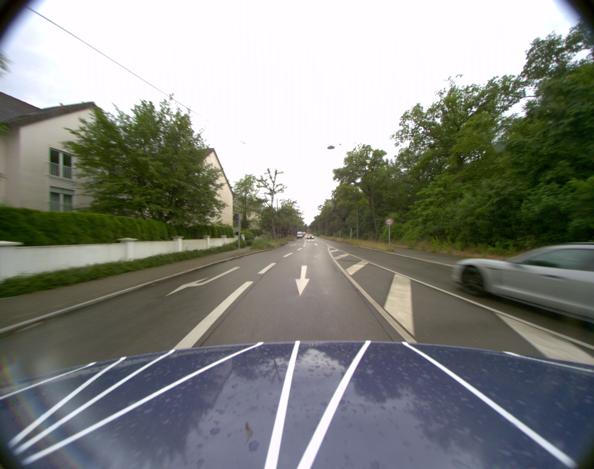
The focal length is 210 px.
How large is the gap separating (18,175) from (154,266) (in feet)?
39.2

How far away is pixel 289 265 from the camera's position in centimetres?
1131

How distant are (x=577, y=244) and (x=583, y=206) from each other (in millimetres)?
2700

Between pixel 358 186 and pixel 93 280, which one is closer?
pixel 93 280

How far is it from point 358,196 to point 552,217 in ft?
105

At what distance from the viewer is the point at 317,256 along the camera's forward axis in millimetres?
14668

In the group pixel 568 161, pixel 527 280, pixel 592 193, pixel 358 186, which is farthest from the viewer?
pixel 358 186

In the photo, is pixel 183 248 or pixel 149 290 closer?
pixel 149 290

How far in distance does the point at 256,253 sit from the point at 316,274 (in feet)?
34.1

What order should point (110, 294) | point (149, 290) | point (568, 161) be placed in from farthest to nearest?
point (568, 161)
point (149, 290)
point (110, 294)

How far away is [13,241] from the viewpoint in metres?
6.10

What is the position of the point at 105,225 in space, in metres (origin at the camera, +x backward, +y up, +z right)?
(-8.88, 0.50, -8.22)

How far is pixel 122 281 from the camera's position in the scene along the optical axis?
24.9ft

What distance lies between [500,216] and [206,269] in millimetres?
18124

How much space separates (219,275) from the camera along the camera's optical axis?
8.94 m

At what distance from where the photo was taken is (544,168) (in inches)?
464

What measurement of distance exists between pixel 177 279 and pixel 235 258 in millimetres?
6122

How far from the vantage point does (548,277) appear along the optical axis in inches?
148

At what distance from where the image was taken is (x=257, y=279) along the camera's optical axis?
8.10 m

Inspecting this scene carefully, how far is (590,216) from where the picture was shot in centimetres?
924

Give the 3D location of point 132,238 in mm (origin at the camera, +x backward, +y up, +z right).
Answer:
(-10156, -93, -8075)

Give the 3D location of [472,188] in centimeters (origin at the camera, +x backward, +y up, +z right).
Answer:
(-2248, 521, 1877)

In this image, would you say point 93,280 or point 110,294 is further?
point 93,280
